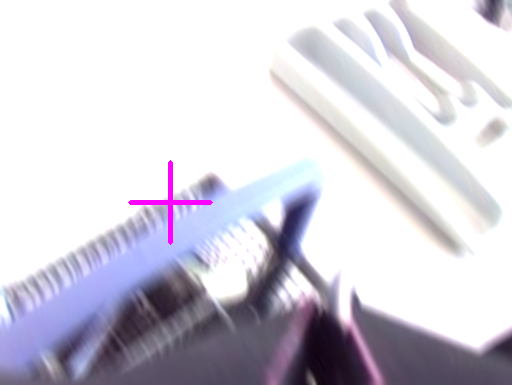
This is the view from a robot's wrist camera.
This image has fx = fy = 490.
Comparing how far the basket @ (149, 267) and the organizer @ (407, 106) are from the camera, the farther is the organizer.
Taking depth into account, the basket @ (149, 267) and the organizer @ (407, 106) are 44 cm apart.
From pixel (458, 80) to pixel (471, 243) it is 31 cm.
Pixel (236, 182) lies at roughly 20 cm from the camera.
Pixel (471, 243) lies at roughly 45 cm from the camera.
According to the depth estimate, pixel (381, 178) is 52 cm from the camera.
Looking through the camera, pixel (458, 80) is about 66 cm away.
